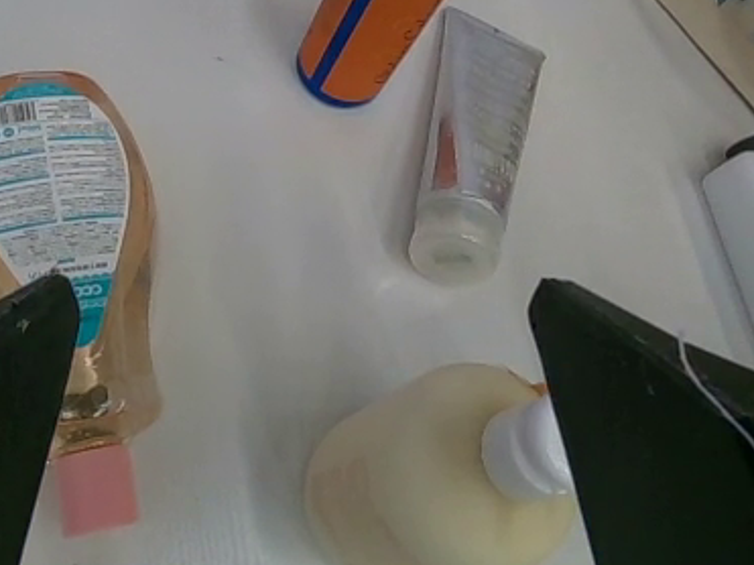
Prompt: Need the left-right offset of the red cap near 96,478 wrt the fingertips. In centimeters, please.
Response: Left: 8.5 cm

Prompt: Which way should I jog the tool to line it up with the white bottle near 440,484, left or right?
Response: Right

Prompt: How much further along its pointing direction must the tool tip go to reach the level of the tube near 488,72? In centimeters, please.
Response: Roughly 30.4 cm

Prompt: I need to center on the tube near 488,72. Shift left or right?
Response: Right

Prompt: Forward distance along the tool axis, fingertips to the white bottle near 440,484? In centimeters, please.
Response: Roughly 1.7 cm

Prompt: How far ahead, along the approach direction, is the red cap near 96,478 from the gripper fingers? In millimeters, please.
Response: Roughly 34 mm

